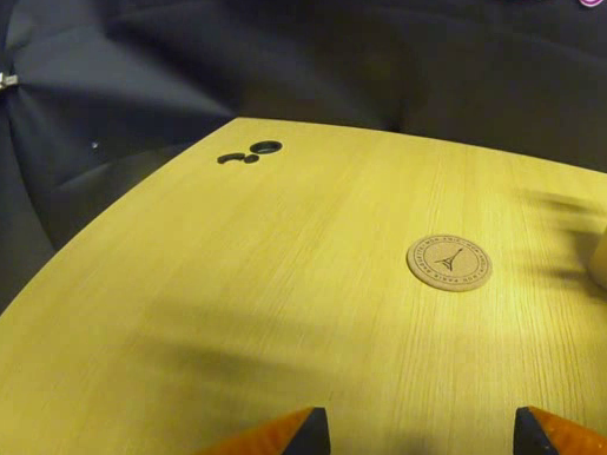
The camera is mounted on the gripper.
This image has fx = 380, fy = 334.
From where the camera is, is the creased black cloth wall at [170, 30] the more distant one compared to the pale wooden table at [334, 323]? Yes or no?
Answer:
yes
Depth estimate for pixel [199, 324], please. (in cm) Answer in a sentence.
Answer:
Pixel [199, 324] is at a depth of 32.1 centimetres.
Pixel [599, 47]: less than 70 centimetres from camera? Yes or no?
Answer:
yes
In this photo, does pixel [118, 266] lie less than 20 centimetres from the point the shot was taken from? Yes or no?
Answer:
no
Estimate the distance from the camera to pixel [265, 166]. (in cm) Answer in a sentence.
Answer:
Pixel [265, 166] has a depth from the camera of 55.9 centimetres.
